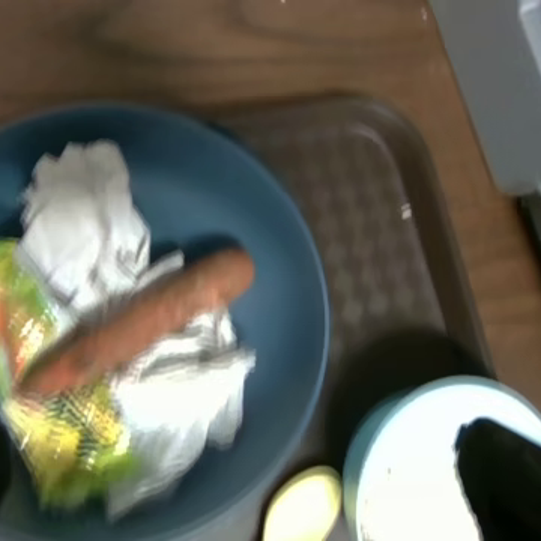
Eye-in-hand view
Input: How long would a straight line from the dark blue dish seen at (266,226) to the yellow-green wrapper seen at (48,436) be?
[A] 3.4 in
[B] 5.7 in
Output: [B] 5.7 in
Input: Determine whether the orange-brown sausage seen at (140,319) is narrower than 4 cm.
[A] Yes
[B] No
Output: [A] Yes
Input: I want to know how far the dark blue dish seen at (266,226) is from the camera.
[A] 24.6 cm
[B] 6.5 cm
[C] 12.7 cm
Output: [A] 24.6 cm
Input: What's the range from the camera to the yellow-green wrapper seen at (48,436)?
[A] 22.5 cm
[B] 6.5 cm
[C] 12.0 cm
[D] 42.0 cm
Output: [A] 22.5 cm
